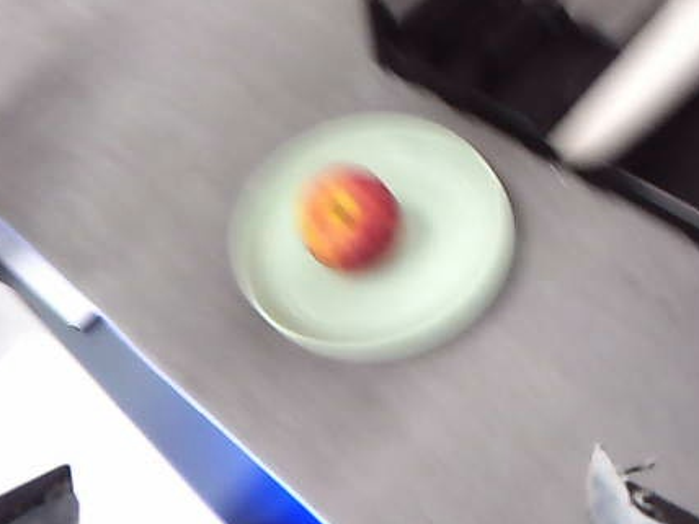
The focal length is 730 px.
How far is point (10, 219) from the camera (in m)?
0.635
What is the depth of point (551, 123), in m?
0.557
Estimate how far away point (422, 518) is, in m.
0.470
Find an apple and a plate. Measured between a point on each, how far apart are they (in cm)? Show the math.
Apple: at (348, 217), depth ≈ 49.4 cm
Plate: at (451, 265), depth ≈ 53.7 cm
Offset in the image plane ≈ 8.0 cm
Depth offset = 53.7 - 49.4 = 4.3 cm
Total distance = √(offset in the image plane² + depth offset²) = √(8.0² + 4.3²) = 9.1 cm
